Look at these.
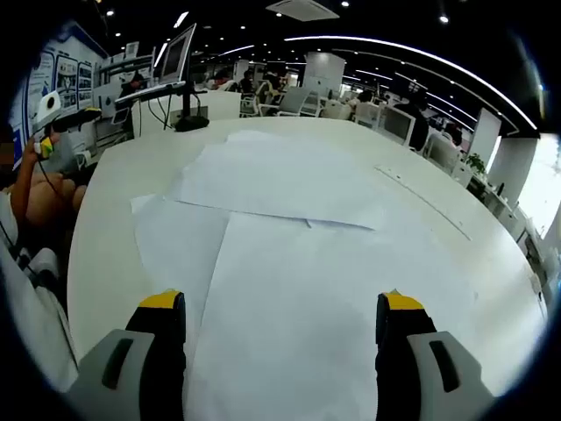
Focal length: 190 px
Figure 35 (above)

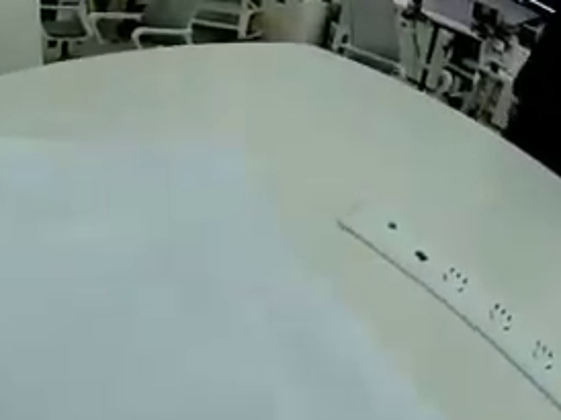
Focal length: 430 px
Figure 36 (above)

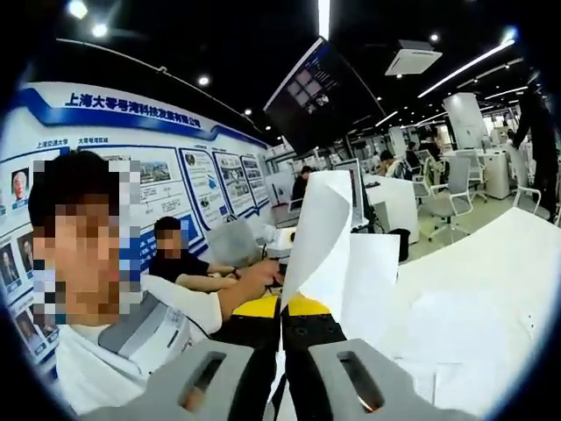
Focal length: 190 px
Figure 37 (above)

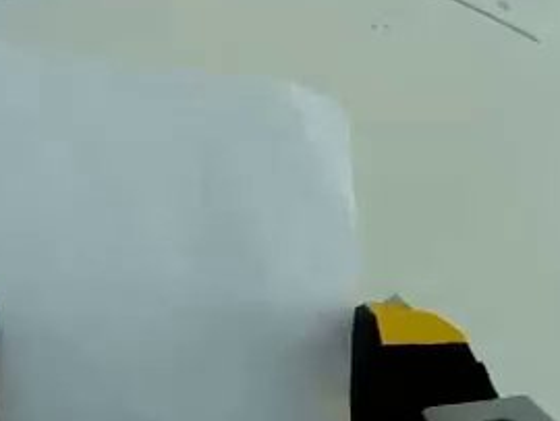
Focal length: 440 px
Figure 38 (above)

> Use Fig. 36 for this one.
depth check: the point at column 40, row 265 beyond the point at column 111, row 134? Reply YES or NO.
NO
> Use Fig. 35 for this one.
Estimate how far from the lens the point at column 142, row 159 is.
Approximately 0.277 metres
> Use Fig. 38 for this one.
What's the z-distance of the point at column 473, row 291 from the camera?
Approximately 0.149 metres
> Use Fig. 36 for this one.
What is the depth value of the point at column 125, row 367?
Approximately 0.158 metres
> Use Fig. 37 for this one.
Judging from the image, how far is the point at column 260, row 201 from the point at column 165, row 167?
Approximately 2.573 metres
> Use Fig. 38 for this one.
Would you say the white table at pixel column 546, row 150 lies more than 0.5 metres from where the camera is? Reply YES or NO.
NO
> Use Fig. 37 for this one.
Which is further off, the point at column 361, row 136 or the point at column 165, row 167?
The point at column 361, row 136
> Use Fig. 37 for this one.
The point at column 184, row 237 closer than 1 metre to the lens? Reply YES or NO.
NO
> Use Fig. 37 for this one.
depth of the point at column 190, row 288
Approximately 0.807 metres
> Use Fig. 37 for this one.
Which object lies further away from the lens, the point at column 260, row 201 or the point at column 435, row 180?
The point at column 260, row 201
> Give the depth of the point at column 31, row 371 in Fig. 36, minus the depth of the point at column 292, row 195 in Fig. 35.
-0.094 metres
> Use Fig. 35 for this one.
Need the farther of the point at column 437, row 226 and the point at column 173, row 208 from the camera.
The point at column 437, row 226
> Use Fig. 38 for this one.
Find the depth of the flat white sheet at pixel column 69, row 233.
Approximately 0.133 metres
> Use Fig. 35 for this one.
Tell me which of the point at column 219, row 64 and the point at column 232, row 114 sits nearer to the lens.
The point at column 232, row 114
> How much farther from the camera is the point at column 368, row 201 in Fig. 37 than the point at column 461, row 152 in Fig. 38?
0.617 metres
